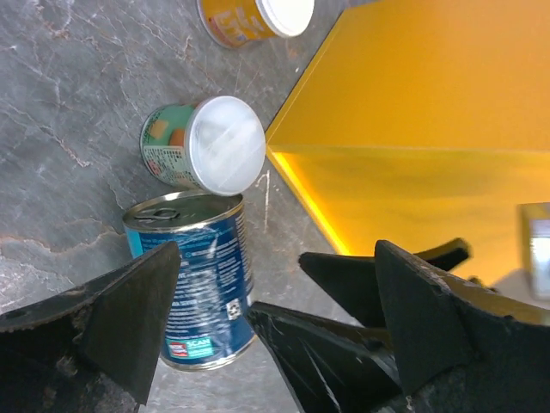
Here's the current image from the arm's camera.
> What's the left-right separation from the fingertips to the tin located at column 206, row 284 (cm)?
left 4.5
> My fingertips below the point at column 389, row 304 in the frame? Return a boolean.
false
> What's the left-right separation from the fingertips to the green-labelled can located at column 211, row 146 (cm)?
left 4.1
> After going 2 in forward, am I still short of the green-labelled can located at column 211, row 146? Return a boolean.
true
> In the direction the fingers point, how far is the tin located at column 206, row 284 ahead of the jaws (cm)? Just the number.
1.9
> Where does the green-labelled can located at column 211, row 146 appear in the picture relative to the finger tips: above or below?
above
